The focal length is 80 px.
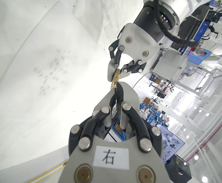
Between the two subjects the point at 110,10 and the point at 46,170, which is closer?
the point at 110,10

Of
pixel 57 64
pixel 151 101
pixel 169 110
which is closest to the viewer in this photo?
pixel 57 64

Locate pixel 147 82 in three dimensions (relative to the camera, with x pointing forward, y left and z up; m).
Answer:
(3.802, -1.663, 0.216)

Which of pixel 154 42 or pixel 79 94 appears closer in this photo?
pixel 154 42

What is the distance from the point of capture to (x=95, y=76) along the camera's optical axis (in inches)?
13.14

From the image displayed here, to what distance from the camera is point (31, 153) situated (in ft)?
1.028

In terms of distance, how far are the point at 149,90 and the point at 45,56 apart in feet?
17.889

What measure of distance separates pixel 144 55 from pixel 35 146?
511 millimetres

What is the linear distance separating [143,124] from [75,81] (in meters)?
0.261

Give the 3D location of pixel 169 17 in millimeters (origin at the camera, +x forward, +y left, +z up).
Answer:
(112, -86, 101)

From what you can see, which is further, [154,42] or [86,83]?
[86,83]

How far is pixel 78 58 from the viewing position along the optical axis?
0.790 ft

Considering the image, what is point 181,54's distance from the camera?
243.0cm

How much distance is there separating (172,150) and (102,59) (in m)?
2.447

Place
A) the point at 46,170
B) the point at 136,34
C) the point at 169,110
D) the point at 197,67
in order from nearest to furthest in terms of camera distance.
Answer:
the point at 136,34
the point at 46,170
the point at 197,67
the point at 169,110

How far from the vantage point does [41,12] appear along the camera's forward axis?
140mm

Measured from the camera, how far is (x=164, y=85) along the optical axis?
3990 mm

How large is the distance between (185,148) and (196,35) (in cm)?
527.7

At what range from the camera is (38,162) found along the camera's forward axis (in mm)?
1496

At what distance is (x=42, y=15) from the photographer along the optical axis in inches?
5.66

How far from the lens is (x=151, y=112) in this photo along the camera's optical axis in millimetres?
4725

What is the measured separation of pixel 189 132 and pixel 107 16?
628.1 cm

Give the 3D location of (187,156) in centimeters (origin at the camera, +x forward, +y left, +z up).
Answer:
(377.0, -391.0, -359.6)
